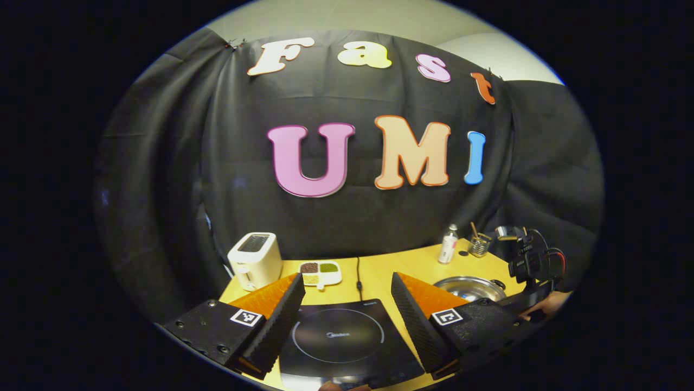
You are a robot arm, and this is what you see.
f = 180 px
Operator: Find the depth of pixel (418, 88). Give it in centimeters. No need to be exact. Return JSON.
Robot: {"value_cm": 53}
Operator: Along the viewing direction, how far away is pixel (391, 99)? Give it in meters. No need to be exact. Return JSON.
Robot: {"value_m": 0.54}
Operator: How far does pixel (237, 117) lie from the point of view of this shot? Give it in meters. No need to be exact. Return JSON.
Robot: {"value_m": 0.48}
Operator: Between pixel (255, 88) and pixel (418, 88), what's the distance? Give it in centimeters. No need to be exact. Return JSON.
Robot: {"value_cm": 65}
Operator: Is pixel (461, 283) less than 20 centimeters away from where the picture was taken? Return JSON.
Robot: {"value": false}
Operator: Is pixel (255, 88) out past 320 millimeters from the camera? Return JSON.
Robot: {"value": true}
